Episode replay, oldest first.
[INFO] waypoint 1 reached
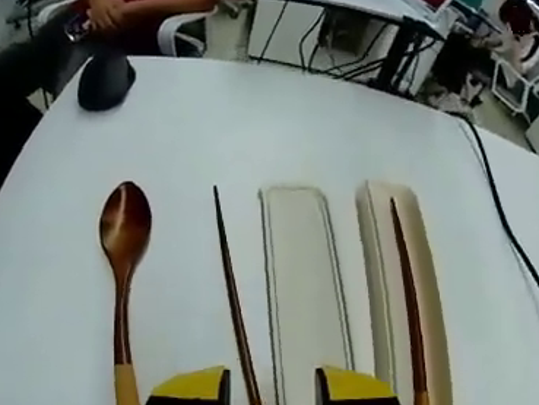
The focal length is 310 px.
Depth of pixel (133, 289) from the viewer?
188 mm
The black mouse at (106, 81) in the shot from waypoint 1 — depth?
279 mm
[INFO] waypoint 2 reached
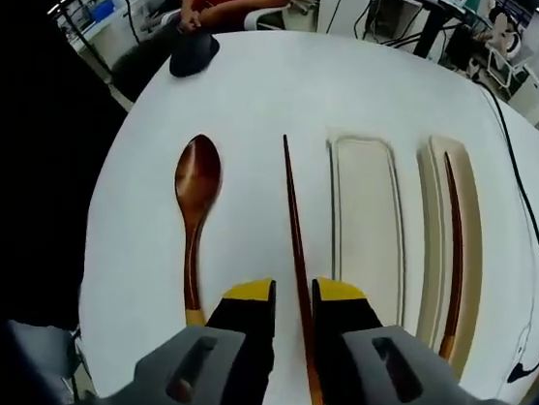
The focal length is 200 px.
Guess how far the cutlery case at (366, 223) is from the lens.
136 mm
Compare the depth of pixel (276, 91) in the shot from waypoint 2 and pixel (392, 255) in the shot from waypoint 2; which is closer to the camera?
pixel (392, 255) in the shot from waypoint 2
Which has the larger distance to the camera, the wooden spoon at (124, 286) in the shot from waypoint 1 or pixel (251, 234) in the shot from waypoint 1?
pixel (251, 234) in the shot from waypoint 1
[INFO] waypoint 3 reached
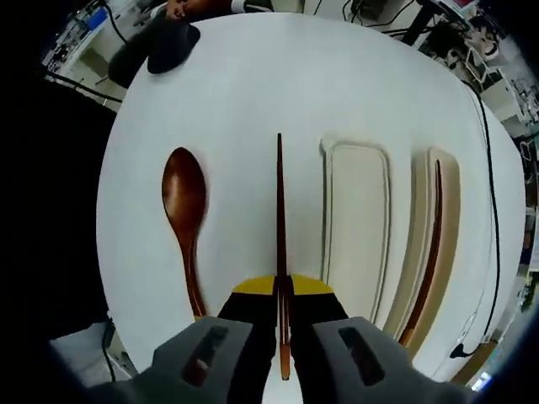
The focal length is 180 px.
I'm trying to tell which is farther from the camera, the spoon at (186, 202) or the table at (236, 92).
the table
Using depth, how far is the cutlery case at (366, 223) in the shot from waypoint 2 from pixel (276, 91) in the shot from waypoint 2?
151 mm
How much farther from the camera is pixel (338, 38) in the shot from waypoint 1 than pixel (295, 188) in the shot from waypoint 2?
2038 mm
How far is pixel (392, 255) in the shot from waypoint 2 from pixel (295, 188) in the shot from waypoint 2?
89 mm
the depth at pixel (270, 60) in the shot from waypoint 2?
207 mm
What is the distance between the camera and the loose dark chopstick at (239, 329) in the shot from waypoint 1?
186 mm
